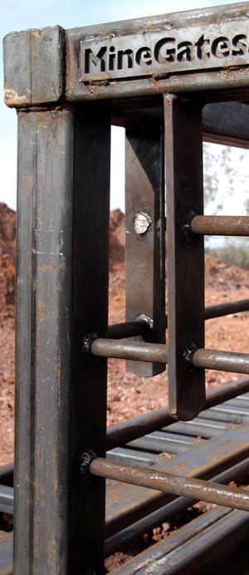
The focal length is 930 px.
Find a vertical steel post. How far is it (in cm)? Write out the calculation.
Location: (60, 332)
Endpoints: (47, 46), (56, 573)
Size in pixels = sqrt((56 - 47)^2 + (573 - 46)^2) = 527 px
Physical size ≈ 78.5 cm
Depth = focal length * physical size / size in pixels = 930 * 78.5 / 527 = 138.5 cm
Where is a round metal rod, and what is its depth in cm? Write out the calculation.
Location: (130, 350)
Endpoints: (91, 346), (167, 354)
Size in pixels = sqrt((167 - 91)^2 + (354 - 346)^2) = 76 px
Physical size ≈ 11.0 cm
Depth = focal length * physical size / size in pixels = 930 * 11.0 / 76 = 134.6 cm
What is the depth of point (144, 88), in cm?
129.0
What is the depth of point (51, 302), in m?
1.37
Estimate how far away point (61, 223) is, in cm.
135.9
